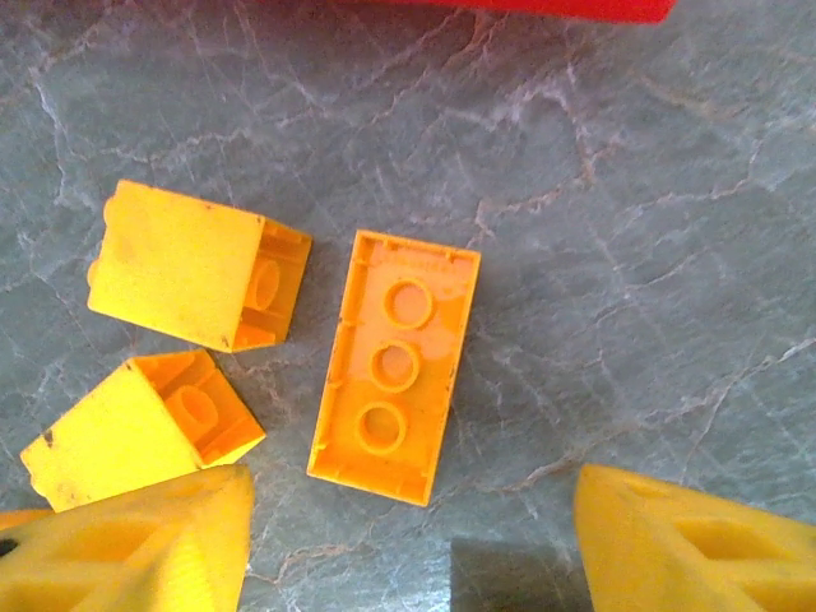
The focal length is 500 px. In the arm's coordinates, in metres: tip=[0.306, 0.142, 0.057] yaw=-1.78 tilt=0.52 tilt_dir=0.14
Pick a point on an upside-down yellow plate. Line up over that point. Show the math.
Upside-down yellow plate: at (395, 367)
Going straight down, the gripper lands at: (437, 449)
Gap right in the image ≈ -0.010 m
Gap up in the image ≈ 0.020 m
Image right, in the arm's axes = (cos(yaw), sin(yaw)) = (cos(-1.78), sin(-1.78)) = (-0.208, -0.978)
Image up, in the arm's axes = (-sin(yaw), cos(yaw)) = (0.978, -0.208)
Move = gap right * image right + gap up * image up = -0.010 * (-0.208, -0.978) + 0.020 * (0.978, -0.208) = (0.022, 0.006) m
Target = tip + move = (0.306, 0.142) + (0.022, 0.006) = (0.328, 0.148) m
Length of the move = sqrt(0.022^2 + 0.006^2) = 0.023 m
Lined up to begin with (within 0.02 m)? 0.023 >= 0.02, so no
